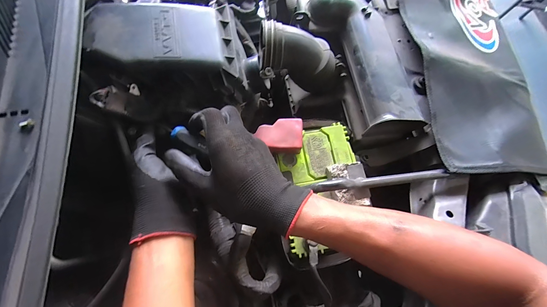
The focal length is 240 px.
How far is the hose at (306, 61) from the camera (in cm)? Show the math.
Edge pixels: (259, 44), (342, 72)
Real span ≈ 14.8 cm
Apparent span = √((342 − 259)² + (72 − 44)²) = 88 px
Depth = focal length × real span ÷ apparent span = 240 × 14.8 ÷ 88 = 40.4 cm
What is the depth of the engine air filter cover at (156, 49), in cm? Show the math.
Edge pixels: (83, 48), (246, 57)
Real span ≈ 22.8 cm
Apparent span = √((246 − 83)² + (57 − 48)²) = 163 px
Depth = focal length × real span ÷ apparent span = 240 × 22.8 ÷ 163 = 33.6 cm
